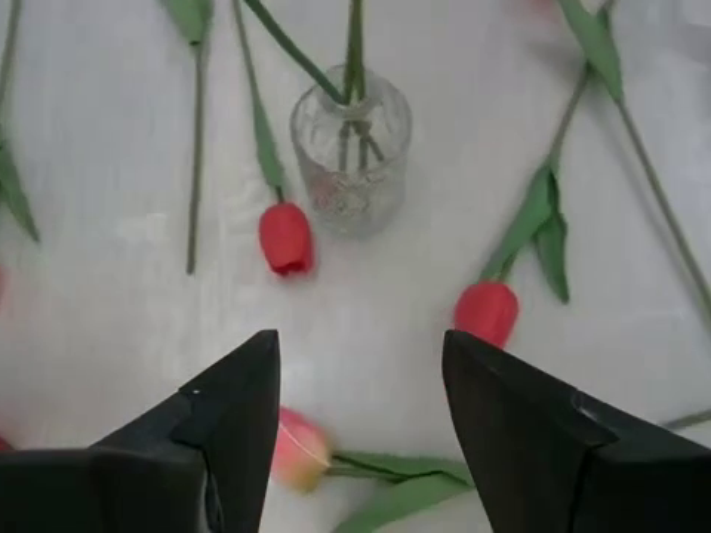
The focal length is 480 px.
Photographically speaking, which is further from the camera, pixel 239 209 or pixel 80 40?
pixel 80 40

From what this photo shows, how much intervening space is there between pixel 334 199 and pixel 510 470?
0.682ft

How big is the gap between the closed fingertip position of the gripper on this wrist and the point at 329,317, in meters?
0.186

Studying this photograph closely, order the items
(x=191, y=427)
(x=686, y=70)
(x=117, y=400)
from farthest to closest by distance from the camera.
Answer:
(x=686, y=70), (x=117, y=400), (x=191, y=427)

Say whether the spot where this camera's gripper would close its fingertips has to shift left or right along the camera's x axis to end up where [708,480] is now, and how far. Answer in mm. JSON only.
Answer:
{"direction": "right", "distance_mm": 30}

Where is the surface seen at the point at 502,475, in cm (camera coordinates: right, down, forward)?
(2.4, 3.5, 8.0)

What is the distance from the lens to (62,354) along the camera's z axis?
11.27 inches

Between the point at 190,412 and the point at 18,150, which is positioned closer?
the point at 190,412

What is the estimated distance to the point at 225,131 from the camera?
341 mm

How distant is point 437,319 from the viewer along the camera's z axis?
0.293m

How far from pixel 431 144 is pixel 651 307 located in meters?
0.167

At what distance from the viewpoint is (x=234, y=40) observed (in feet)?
1.205

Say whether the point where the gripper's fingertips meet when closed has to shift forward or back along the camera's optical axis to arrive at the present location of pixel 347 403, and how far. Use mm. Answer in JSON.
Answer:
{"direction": "forward", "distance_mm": 167}

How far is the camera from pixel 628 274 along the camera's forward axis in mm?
301

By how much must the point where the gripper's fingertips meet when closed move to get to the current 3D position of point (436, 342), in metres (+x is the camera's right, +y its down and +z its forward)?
(0.046, 0.025, 0.179)

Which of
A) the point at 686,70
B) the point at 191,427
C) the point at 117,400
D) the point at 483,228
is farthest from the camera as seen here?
the point at 686,70

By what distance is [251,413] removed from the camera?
0.076 meters

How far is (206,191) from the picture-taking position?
32.5cm

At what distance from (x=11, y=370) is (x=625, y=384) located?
0.368m

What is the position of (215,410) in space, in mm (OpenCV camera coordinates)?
(-20, 20, 66)

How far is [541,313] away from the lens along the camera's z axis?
29.4 centimetres

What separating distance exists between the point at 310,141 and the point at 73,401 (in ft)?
0.691

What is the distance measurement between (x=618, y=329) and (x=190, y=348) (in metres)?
0.254

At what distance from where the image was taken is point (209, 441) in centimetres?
5.9

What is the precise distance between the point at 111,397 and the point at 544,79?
1.177ft

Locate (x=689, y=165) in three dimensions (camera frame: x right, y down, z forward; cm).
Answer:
(21.4, -6.5, 32.6)
